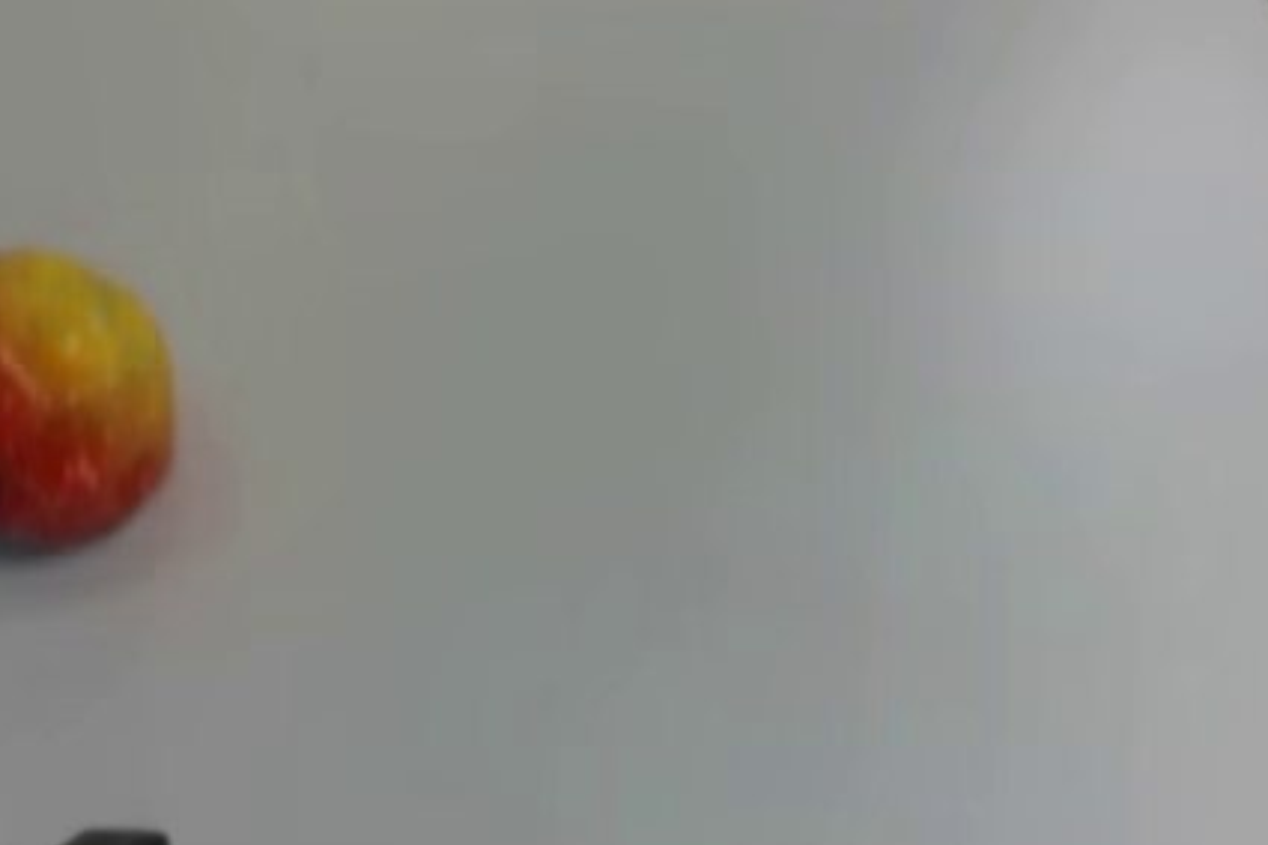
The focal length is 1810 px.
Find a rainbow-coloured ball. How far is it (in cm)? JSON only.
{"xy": [16, 374], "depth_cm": 38.4}
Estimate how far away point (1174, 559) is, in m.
0.401
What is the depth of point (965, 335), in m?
0.438
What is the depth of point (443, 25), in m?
0.510
